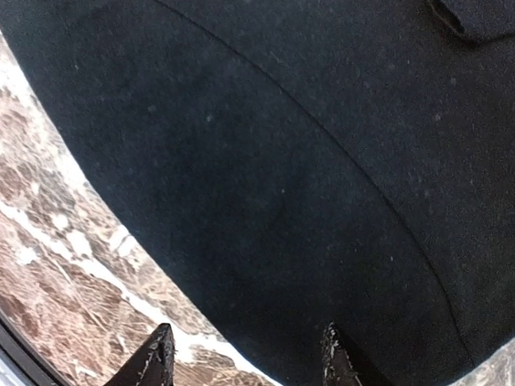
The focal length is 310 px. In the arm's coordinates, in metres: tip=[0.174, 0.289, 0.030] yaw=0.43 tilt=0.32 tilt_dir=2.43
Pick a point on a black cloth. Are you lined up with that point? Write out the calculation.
Black cloth: at (315, 134)
Where the gripper would land: (254, 310)
Offset right in the picture ≈ 0.019 m
Offset up in the picture ≈ 0.064 m
Picture right, in the arm's axes = (cos(yaw), sin(yaw)) = (cos(0.43), sin(0.43)) = (0.909, 0.417)
Picture up, in the arm's axes = (-sin(yaw), cos(yaw)) = (-0.417, 0.909)
Move = offset right · picture right + offset up · picture up = 0.019 · (0.909, 0.417) + 0.064 · (-0.417, 0.909) = (-0.009, 0.066) m
Goal = tip + move = (0.174, 0.289) + (-0.009, 0.066) = (0.165, 0.355) m
Distance to move = √((-0.009)² + 0.066²) = 0.067 m
Lined up (within 0.02 m)? 0.067 ≥ 0.02, so no
